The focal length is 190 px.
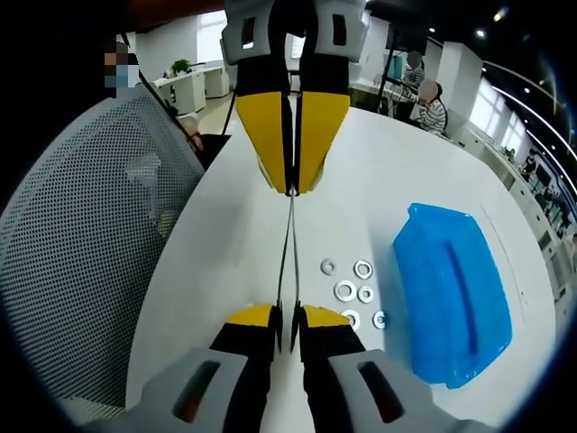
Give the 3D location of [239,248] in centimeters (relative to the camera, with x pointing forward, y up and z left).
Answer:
(17.0, -2.6, 4.7)

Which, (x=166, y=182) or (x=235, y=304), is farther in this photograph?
(x=166, y=182)

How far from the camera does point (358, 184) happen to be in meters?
0.253

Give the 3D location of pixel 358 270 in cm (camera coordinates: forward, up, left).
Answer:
(16.5, -4.6, -6.3)

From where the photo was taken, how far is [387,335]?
0.124 m

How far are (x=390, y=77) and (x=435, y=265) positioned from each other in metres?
1.850

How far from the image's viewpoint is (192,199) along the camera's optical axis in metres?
0.207

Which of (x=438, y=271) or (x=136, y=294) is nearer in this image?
(x=438, y=271)

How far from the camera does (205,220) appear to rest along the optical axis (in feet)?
0.617

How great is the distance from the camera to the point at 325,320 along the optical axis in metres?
0.085

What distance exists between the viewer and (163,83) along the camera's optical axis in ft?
5.748

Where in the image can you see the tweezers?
(297, 256)

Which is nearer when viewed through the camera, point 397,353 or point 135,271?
point 397,353

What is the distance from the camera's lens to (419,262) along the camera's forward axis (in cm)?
13.3

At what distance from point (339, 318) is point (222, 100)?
4.088 m

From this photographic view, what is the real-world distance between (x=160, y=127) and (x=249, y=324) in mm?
236

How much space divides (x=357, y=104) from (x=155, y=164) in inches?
111.82

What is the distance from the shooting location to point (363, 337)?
0.404 ft
